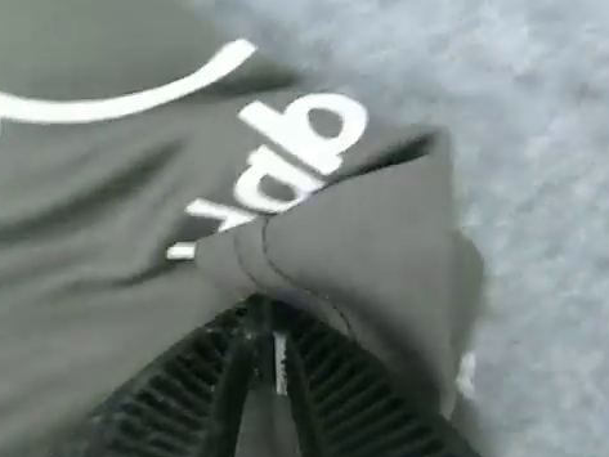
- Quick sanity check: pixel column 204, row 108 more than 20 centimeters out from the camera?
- no
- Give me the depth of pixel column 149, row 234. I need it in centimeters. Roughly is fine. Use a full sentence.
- Pixel column 149, row 234 sits 12 centimeters from the camera.
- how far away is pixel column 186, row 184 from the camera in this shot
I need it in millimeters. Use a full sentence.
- Pixel column 186, row 184 appears at a camera distance of 121 millimeters.
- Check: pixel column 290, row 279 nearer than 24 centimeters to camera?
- yes
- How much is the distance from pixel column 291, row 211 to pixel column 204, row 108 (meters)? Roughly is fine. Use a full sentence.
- The real-world distance between pixel column 291, row 211 and pixel column 204, row 108 is approximately 0.03 meters.
